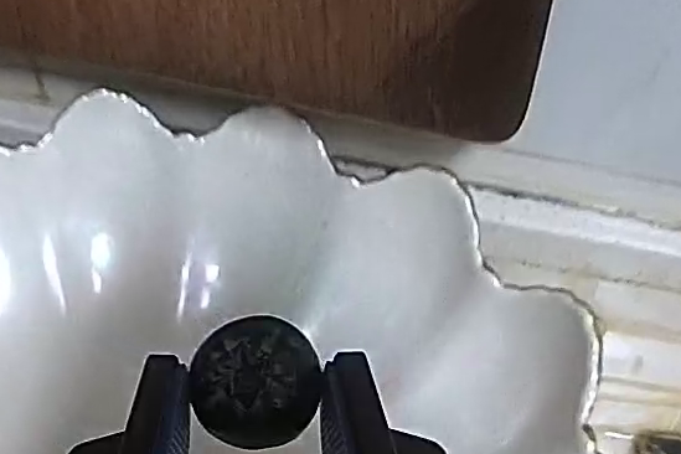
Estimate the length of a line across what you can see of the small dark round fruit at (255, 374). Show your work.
Physical size ~ 2.2 cm
Endpoints: (255, 315), (255, 450)
Size in the image = 450 - 315 = 135 px
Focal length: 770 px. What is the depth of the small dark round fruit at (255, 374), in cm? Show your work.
Distance from the camera = focal length * physical size / size in the image = 770 * 2.2 / 135 = 12.5 cm
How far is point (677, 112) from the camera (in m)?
0.223
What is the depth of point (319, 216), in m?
0.259
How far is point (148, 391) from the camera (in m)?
0.109
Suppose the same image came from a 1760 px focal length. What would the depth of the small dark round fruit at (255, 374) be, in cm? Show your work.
Distance from the camera = focal length * physical size / size in the image = 1760 * 2.2 / 135 = 28.7 cm
